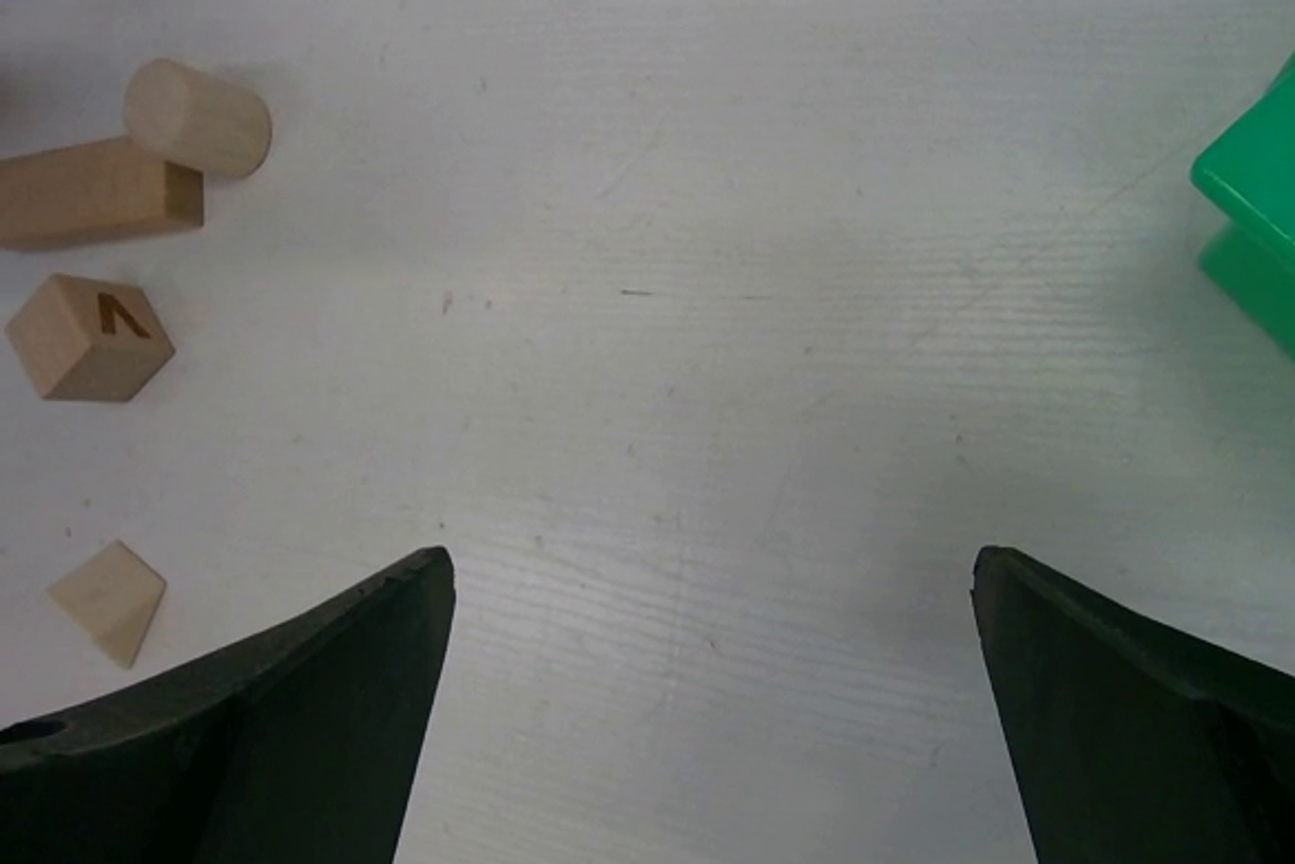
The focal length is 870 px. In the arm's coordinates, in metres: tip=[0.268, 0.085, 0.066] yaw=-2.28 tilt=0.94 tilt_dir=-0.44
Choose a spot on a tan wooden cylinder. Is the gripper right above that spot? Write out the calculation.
Tan wooden cylinder: pixel (184, 114)
Where the gripper would land: (827, 517)
Gap right in the picture ≈ -0.194 m
Gap up in the picture ≈ 0.121 m
Picture right, in the arm's axes = (cos(yaw), sin(yaw)) = (cos(-2.28), sin(-2.28)) = (-0.651, -0.759)
Picture up, in the arm's axes = (-sin(yaw), cos(yaw)) = (0.759, -0.651)
Move = gap right * picture right + gap up * picture up = -0.194 * (-0.651, -0.759) + 0.121 * (0.759, -0.651) = (0.218, 0.068) m
Goal = tip + move = (0.268, 0.085) + (0.218, 0.068) = (0.486, 0.153) m
Distance to move = sqrt(0.218^2 + 0.068^2) = 0.228 m
Lined up (within 0.02 m)? 0.228 >= 0.02, so no
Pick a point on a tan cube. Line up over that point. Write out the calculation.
Tan cube: pixel (91, 340)
Where the gripper would land: (827, 517)
Gap right in the picture ≈ -0.236 m
Gap up in the picture ≈ 0.054 m
Picture right, in the arm's axes = (cos(yaw), sin(yaw)) = (cos(-2.28), sin(-2.28)) = (-0.651, -0.759)
Picture up, in the arm's axes = (-sin(yaw), cos(yaw)) = (0.759, -0.651)
Move = gap right * picture right + gap up * picture up = -0.236 * (-0.651, -0.759) + 0.054 * (0.759, -0.651) = (0.195, 0.144) m
Goal = tip + move = (0.268, 0.085) + (0.195, 0.144) = (0.463, 0.229) m
Distance to move = sqrt(0.195^2 + 0.144^2) = 0.242 m
Lined up already (within 0.02 m)? 0.242 >= 0.02, so no
